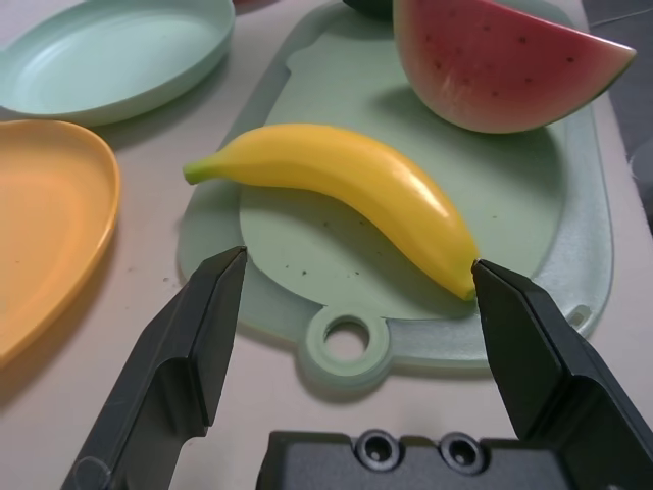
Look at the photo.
**Question:** Work out which of the spot at (487, 297) and the banana at (347, 184) is closer to the camera.
**Answer:** Should be the spot at (487, 297).

